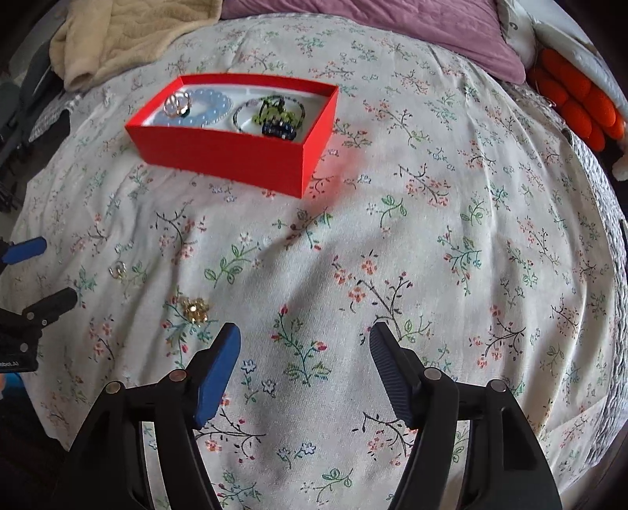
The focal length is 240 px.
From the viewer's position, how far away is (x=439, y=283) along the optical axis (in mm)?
158

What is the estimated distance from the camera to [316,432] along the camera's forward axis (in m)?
0.121

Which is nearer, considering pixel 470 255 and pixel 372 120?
pixel 470 255

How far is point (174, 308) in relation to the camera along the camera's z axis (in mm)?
151

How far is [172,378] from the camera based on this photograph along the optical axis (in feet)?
0.230

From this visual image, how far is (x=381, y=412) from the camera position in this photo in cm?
12.6

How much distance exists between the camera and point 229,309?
6.10 inches

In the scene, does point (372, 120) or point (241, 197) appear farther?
point (372, 120)

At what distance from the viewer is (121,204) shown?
0.584 ft

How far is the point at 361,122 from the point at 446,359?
0.234 meters

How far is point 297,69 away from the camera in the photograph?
25.2 cm

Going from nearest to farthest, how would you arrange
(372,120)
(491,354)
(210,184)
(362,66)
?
(491,354), (210,184), (372,120), (362,66)

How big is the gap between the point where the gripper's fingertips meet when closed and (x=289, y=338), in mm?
24

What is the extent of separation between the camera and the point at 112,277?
0.158 m

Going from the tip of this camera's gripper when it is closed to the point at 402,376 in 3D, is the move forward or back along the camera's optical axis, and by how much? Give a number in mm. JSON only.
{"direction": "back", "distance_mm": 54}

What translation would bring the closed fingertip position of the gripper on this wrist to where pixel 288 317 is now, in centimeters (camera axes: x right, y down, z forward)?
(-1.3, -0.3, 2.4)

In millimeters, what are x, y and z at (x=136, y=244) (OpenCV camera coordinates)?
(-146, -17, 168)

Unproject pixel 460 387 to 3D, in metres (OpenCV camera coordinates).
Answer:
(0.055, 0.044, 0.066)

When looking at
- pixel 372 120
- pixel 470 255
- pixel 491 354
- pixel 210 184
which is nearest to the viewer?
pixel 491 354

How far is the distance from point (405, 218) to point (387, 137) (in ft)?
0.326

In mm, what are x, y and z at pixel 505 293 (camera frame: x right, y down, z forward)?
(167, 24, 151)

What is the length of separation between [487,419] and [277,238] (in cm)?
16.0

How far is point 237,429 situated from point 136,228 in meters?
0.180

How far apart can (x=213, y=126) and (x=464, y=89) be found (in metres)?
0.360

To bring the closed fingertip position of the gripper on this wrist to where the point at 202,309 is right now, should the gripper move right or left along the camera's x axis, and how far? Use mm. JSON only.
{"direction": "left", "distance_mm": 74}

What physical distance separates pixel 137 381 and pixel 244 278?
11.3 centimetres

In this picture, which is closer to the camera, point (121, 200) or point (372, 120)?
point (121, 200)
